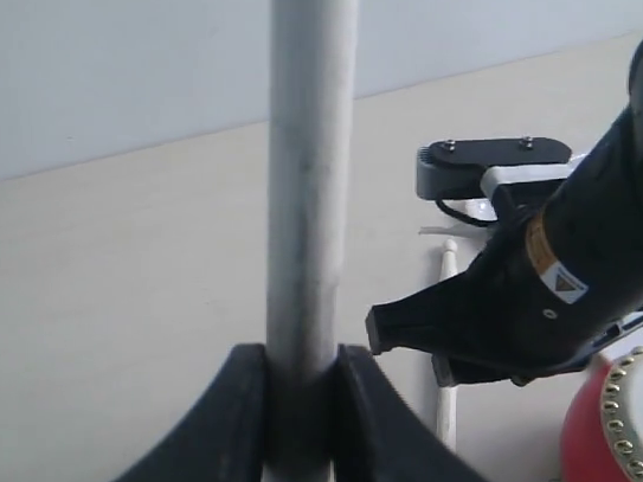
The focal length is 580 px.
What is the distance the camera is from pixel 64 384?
18.44 inches

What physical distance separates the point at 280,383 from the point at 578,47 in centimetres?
82.9

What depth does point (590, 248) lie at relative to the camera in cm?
23.6

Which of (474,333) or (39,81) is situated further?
(39,81)

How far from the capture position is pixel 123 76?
0.596 m

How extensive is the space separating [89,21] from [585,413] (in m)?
0.524

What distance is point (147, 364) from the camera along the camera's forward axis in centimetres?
48.0

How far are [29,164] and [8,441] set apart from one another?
0.316m

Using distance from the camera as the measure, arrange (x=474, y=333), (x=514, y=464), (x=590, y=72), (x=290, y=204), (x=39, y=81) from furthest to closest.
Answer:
(x=590, y=72), (x=39, y=81), (x=514, y=464), (x=474, y=333), (x=290, y=204)

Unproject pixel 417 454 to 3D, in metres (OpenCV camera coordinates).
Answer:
(0.013, 0.028, 0.079)

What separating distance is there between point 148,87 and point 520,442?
487 millimetres

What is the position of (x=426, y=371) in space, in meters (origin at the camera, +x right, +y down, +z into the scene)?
(0.085, 0.105, 0.476)

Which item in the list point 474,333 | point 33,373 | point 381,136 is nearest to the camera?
point 474,333

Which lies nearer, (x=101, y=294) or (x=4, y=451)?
(x=4, y=451)

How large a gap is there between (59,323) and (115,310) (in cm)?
4.8

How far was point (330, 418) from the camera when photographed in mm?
108

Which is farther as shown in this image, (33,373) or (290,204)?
(33,373)

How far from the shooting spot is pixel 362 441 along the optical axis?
3.26 inches

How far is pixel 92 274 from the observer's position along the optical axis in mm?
543

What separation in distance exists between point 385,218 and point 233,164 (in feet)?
0.603

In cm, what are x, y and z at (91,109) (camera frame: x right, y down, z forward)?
(-24.4, -14.0, 61.1)

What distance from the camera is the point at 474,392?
18.27 inches

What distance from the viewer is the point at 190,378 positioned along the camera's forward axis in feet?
1.548
